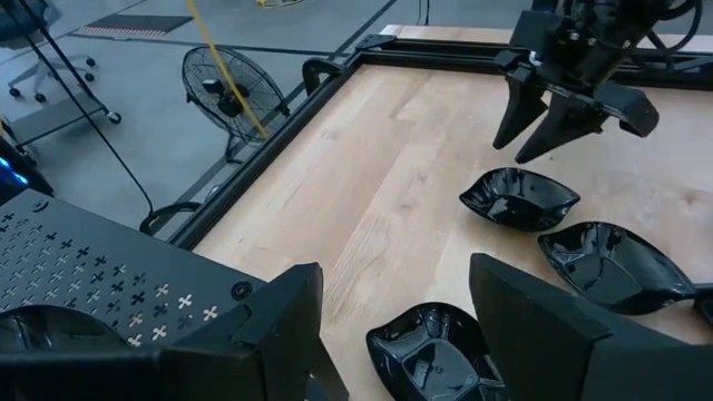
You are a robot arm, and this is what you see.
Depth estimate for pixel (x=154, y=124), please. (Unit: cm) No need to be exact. 236 cm or so.
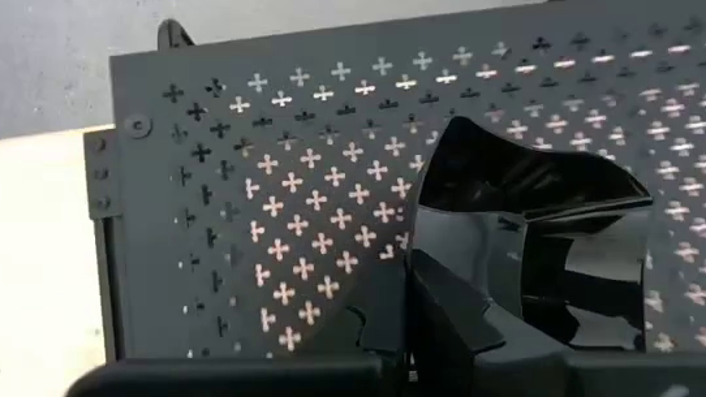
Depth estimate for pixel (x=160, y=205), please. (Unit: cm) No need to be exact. 15 cm or so.
